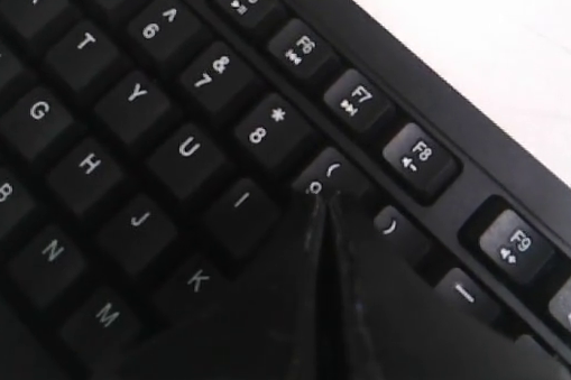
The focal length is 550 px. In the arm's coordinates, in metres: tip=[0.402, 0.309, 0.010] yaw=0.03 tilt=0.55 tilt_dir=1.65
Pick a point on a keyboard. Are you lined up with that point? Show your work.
Keyboard: at (168, 75)
Where the gripper would land: (325, 262)
Offset right in the picture ≈ -0.039 m
Offset up in the picture ≈ 0.043 m
Picture right, in the arm's axes = (cos(yaw), sin(yaw)) = (cos(0.03), sin(0.03)) = (1.000, 0.030)
Picture up, in the arm's axes = (-sin(yaw), cos(yaw)) = (-0.030, 1.000)
Move = offset right * picture right + offset up * picture up = -0.039 * (1.000, 0.030) + 0.043 * (-0.030, 1.000) = (-0.040, 0.042) m
Target = tip + move = (0.402, 0.309) + (-0.040, 0.042) = (0.362, 0.351) m
Distance to move = sqrt((-0.040)^2 + 0.042^2) = 0.058 m
Lined up (within 0.02 m)? 0.058 >= 0.02, so no
